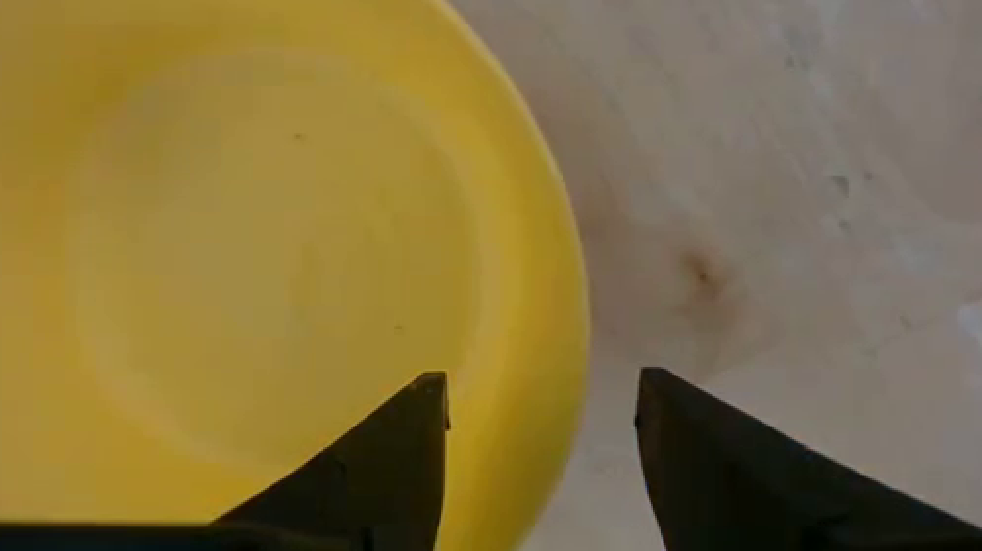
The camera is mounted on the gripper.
From the tips of the fingers, how far is it to the resting yellow bowl at pixel (208, 216) in cm? No need to be exact. Reply in plain English.
About 8 cm.
